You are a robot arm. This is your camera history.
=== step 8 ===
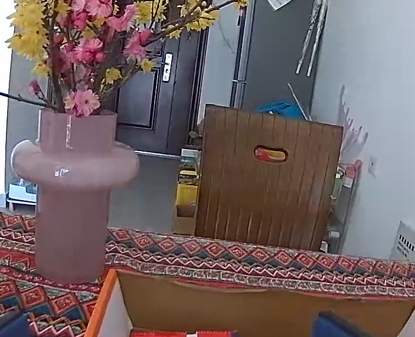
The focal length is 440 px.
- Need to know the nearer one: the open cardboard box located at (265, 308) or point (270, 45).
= open cardboard box located at (265, 308)
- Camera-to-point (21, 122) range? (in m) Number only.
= 2.86
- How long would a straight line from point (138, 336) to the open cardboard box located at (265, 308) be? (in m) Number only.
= 0.13
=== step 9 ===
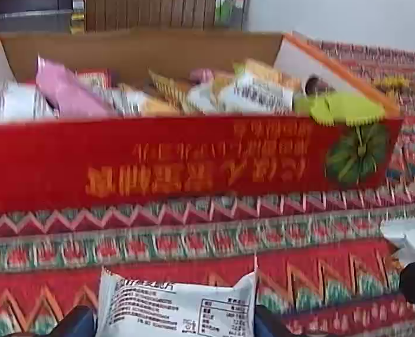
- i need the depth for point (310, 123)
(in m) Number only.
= 0.30
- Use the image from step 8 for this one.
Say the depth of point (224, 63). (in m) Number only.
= 4.64
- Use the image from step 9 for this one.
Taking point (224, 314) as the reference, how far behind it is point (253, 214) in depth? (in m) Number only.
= 0.17
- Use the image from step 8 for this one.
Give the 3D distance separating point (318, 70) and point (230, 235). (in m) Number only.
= 2.12
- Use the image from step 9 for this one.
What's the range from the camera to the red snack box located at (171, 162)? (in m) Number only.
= 0.28
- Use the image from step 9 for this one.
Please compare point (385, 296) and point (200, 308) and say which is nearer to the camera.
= point (200, 308)
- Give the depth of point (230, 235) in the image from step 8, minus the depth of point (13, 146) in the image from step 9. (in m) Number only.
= 1.02
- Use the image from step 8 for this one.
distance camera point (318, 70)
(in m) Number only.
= 3.04
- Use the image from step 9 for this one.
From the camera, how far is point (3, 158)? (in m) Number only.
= 0.25
